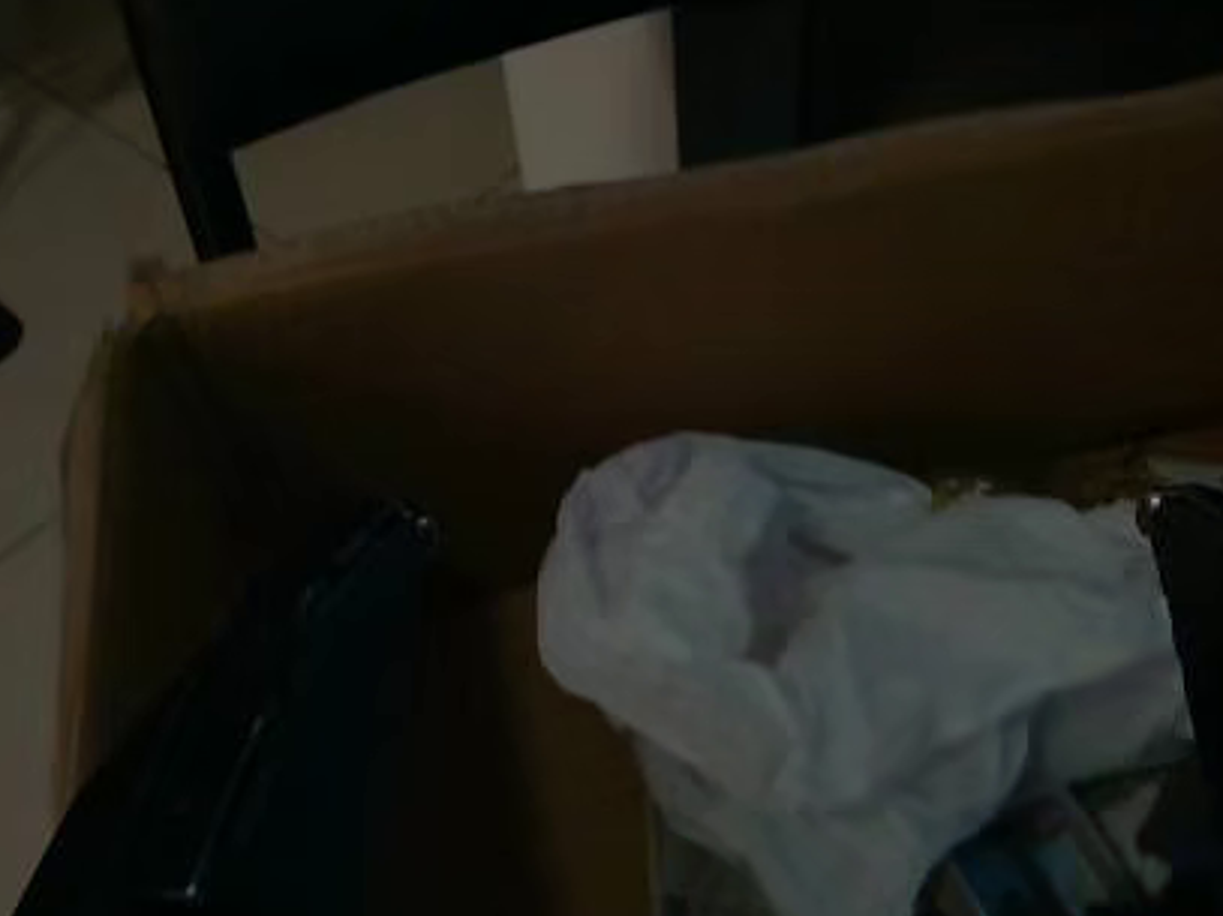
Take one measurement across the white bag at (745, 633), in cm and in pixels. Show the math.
Real span ≈ 14.7 cm
Endpoints: (559, 523), (1011, 790)
Apparent span = √((1011 - 559)² + (790 - 523)²) = 525 px
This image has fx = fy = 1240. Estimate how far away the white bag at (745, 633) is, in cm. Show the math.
Distance = focal length · real span / apparent span = 1240 · 14.7 / 525 = 34.7 cm
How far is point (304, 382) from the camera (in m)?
0.368
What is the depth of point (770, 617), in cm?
33.3
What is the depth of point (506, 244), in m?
0.358
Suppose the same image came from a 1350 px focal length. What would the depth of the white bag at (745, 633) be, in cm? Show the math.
Distance = focal length · real span / apparent span = 1350 · 14.7 / 525 = 37.8 cm
